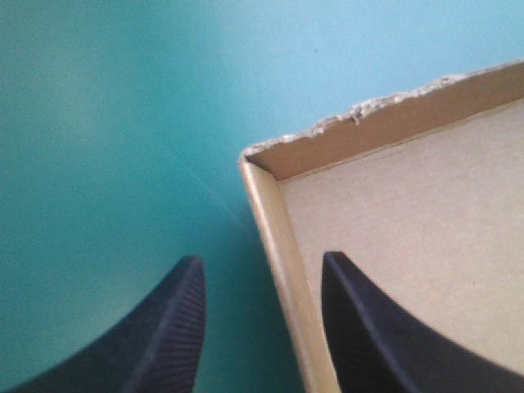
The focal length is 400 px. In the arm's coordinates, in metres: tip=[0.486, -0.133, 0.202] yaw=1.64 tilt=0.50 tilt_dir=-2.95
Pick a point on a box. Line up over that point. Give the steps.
Box: at (406, 183)
Where the gripper would land: (275, 257)
Gap right in the picture ≈ 0.072 m
Gap up in the picture ≈ 0.039 m
Picture right, in the arm's axes = (cos(yaw), sin(yaw)) = (cos(1.64), sin(1.64)) = (-0.069, 0.998)
Picture up, in the arm's axes = (-sin(yaw), cos(yaw)) = (-0.998, -0.069)
Move = gap right × picture right + gap up × picture up = 0.072 × (-0.069, 0.998) + 0.039 × (-0.998, -0.069) = (-0.044, 0.069) m
Goal = tip + move = (0.486, -0.133) + (-0.044, 0.069) = (0.442, -0.064) m
Distance to move = √((-0.044)² + 0.069²) = 0.082 m
Lined up already (within 0.02 m)? 0.082 ≥ 0.02, so no
